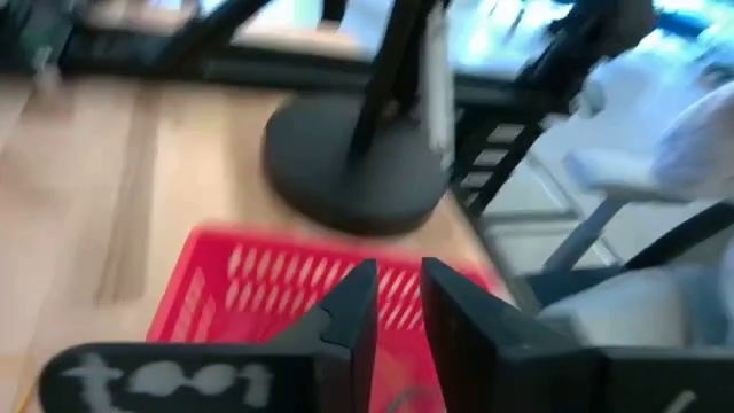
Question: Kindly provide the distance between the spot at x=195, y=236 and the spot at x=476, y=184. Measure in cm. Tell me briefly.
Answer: Straight-line distance, the spot at x=195, y=236 to the spot at x=476, y=184: 46.6 cm.

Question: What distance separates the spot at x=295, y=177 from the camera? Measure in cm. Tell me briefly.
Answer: In this image, the depth of the spot at x=295, y=177 is roughly 25.8 cm.

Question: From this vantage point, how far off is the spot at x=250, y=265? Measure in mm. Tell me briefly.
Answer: The spot at x=250, y=265 sits 183 mm from the camera.

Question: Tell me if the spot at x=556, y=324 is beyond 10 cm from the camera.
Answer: yes

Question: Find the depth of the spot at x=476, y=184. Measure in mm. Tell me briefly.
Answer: The depth of the spot at x=476, y=184 is 561 mm.

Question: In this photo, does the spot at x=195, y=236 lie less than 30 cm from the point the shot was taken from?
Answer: yes

